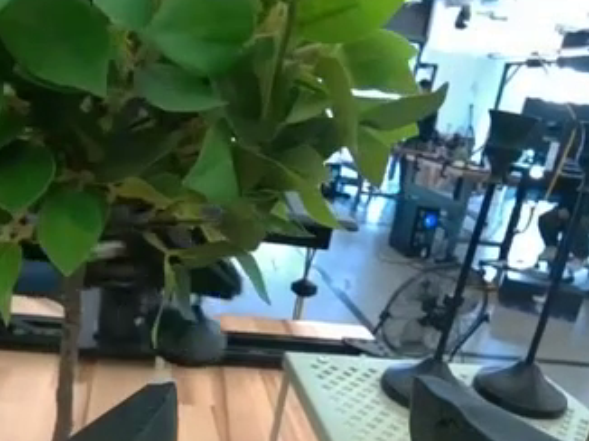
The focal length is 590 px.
> Sideways and up-down adjustment to point the claw at the potted plant? Roughly is fine.
left by 0.02m, then up by 0.06m
> How far ahead of the fingertips is the potted plant, measured along the gripper's pointing direction? Roughly is fine.
0.09m
